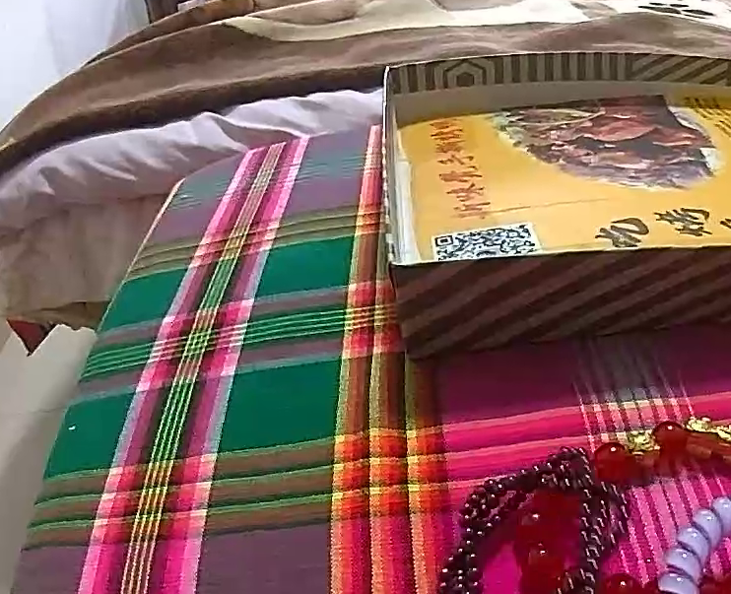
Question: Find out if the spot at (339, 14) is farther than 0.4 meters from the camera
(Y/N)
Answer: Y

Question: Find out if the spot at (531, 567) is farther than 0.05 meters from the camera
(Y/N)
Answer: Y

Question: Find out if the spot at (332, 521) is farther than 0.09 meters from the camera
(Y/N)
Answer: Y

